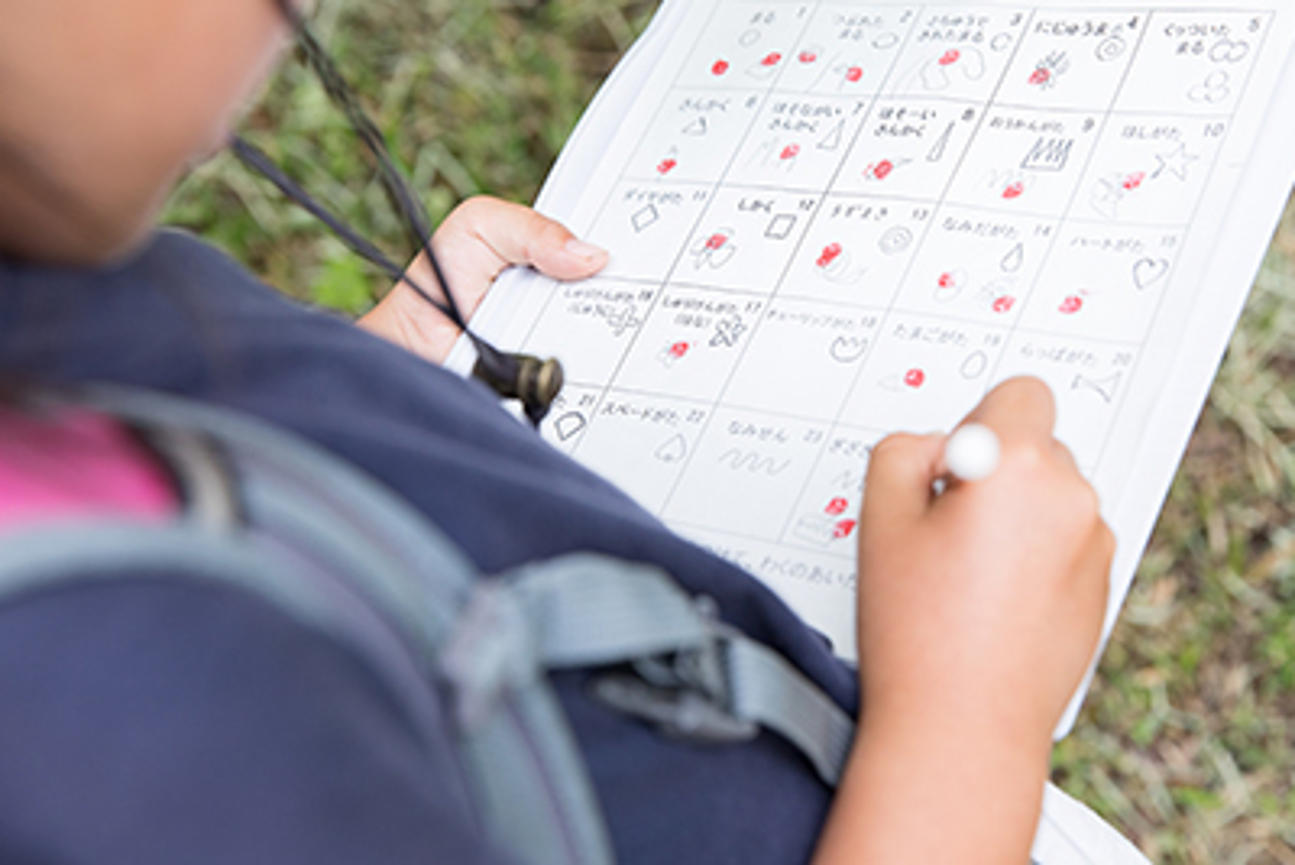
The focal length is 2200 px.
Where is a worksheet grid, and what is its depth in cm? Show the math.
Location: (878, 208)
Edges: (555, 429), (1267, 21)
Size in the image = √((1267 - 555)² + (429 - 21)²) = 821 px
Physical size ≈ 24.6 cm
Depth = focal length × physical size / size in the image = 2200 × 24.6 / 821 = 65.9 cm
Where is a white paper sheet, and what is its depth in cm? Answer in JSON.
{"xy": [946, 170], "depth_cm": 66.1}
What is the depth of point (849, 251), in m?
0.658
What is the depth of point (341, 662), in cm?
44.1
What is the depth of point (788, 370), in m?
0.643
